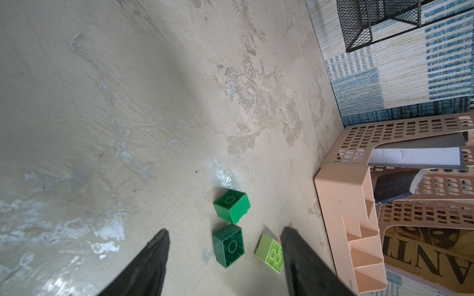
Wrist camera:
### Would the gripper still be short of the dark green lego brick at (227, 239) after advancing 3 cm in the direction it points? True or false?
true

